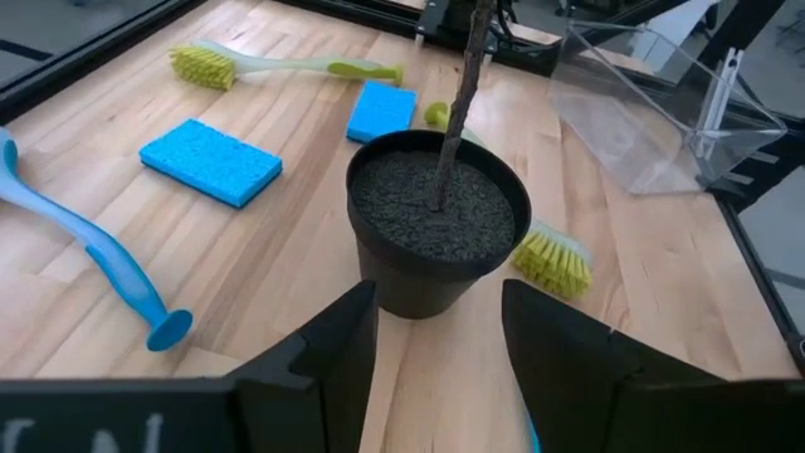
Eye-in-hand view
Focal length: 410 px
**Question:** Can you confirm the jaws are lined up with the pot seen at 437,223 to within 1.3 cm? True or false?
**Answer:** false

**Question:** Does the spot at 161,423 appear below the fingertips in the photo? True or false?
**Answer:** true

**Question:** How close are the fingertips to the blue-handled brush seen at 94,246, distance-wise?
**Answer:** 27.5 cm

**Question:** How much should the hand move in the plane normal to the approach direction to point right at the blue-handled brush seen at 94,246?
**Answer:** left by 22.2 cm, down by 4.8 cm

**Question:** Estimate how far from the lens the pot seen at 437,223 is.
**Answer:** 26.1 cm

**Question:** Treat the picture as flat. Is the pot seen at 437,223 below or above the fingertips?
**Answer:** above

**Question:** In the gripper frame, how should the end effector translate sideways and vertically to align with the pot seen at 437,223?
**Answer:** right by 0.9 cm, down by 3.0 cm

